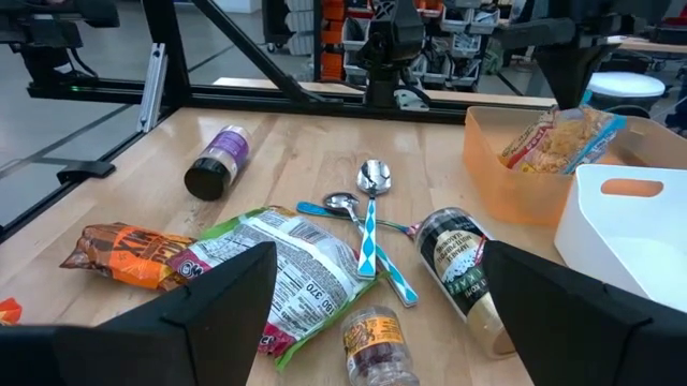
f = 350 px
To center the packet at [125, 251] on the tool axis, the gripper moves 19 centimeters left and 9 centimeters down.
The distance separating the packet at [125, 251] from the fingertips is 26 centimeters.
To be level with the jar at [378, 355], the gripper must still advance 6 centimeters.
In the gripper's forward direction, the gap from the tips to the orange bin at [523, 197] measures 24 centimeters.
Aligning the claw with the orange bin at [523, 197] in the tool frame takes 17 centimeters right and 7 centimeters down.
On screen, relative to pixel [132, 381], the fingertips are higher.
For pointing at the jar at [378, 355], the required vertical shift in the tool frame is down.
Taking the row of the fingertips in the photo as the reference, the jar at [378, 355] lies below it.
